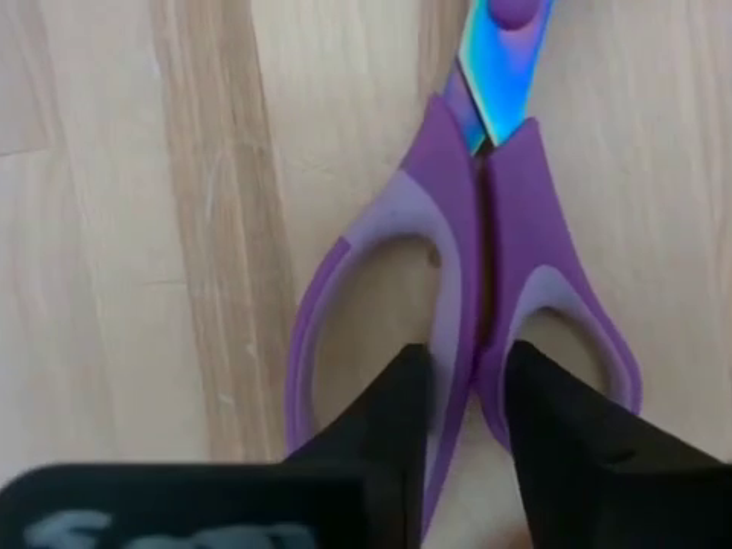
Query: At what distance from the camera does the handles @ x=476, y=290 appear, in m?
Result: 0.088
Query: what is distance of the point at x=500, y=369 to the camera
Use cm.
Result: 9.0
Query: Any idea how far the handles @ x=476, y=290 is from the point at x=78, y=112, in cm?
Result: 7.7
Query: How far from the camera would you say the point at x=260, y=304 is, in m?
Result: 0.092
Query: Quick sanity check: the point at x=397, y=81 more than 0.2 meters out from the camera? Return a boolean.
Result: false
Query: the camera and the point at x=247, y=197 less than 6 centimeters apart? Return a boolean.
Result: false
